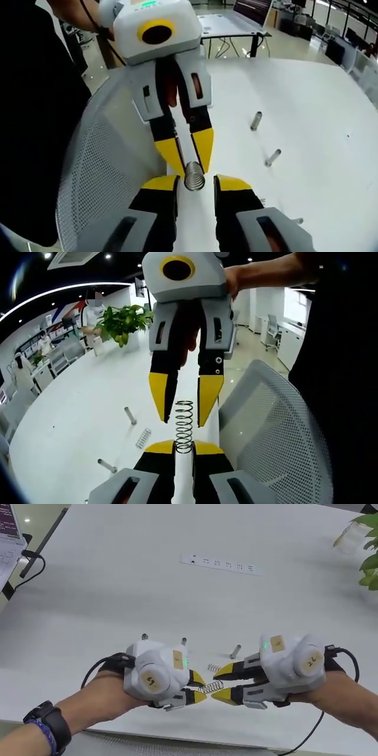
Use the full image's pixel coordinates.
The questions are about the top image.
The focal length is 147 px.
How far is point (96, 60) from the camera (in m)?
2.593
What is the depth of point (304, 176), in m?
0.240
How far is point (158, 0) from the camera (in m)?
0.075
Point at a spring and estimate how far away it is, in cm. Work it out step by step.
Location: (194, 177)
Edges: (184, 176), (204, 176)
Size in pixels = 204 - 184 = 20 px
Actual size ≈ 1.8 cm
Depth = focal length · actual size / size in pixels = 147 · 1.8 / 20 = 13.2 cm
